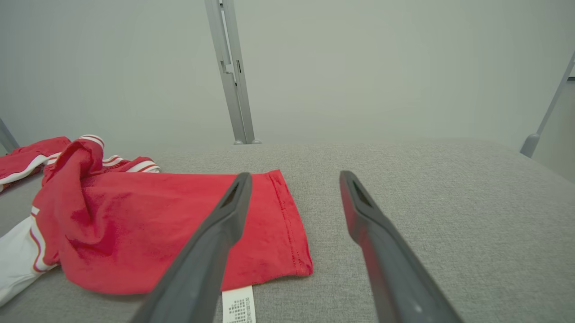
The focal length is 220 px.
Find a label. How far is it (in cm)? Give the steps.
Location: (238, 307)
Edge pixels: (222, 305), (254, 304)
Size in the image = √((254 − 222)² + (305 − 304)²) = 32 px
Real size ≈ 2.6 cm
Distance = focal length × real size ÷ size in the image = 220 × 2.6 ÷ 32 = 17.9 cm
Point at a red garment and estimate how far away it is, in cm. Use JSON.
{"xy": [118, 218], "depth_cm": 23.5}
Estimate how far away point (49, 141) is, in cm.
47.2
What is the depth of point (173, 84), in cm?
71.5
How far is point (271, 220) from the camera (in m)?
0.24
